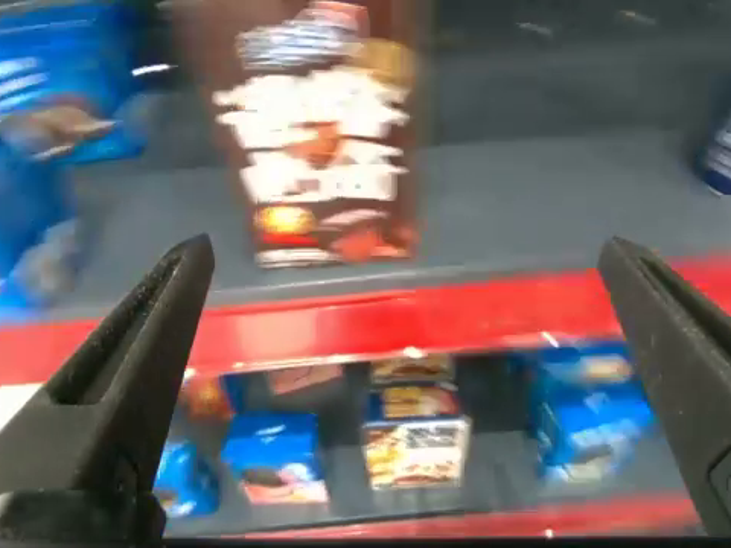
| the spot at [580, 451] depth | 20.6 inches |
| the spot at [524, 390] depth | 24.4 inches |
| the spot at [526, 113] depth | 15.0 inches |
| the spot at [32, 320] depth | 10.6 inches |
